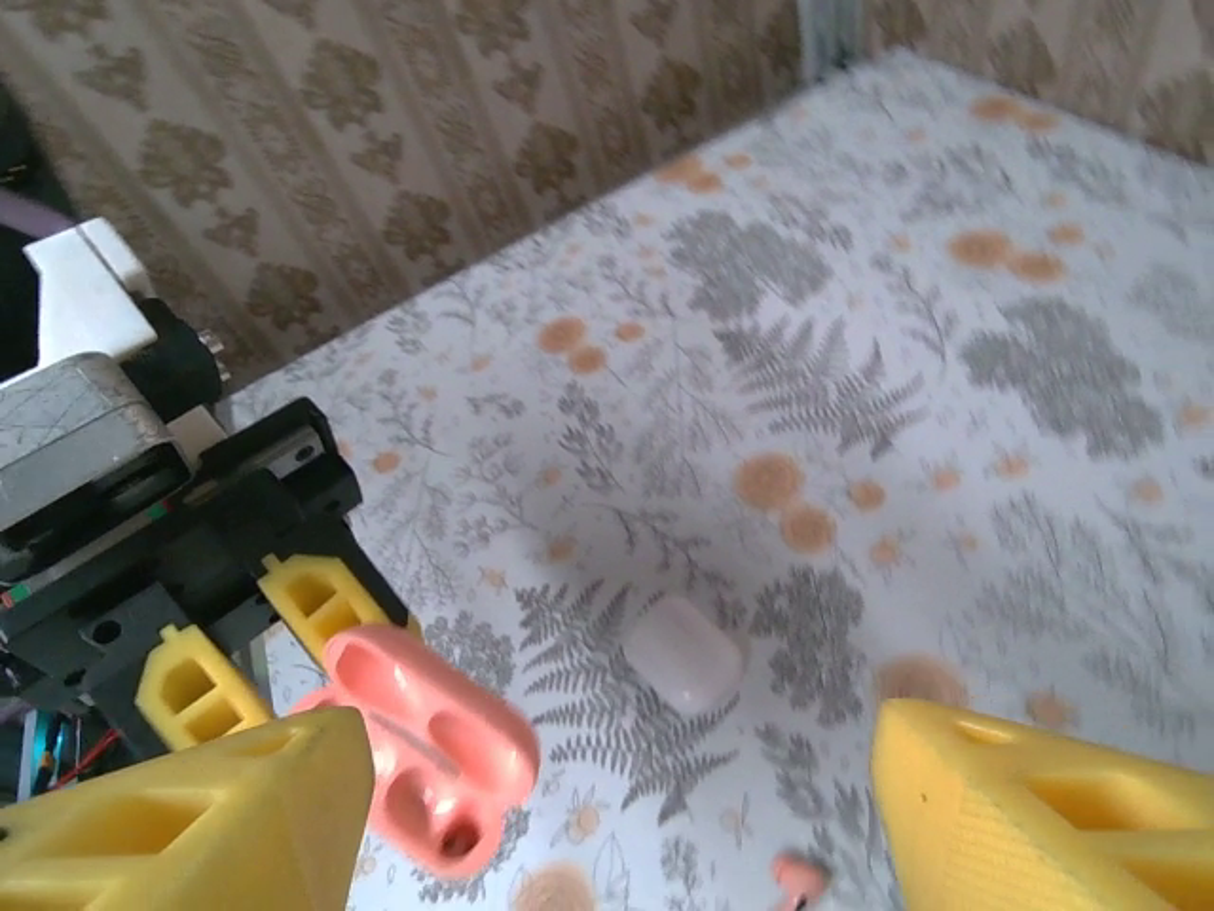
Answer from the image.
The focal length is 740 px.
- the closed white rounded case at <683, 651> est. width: 6.0 centimeters
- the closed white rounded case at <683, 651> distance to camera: 36.7 centimeters
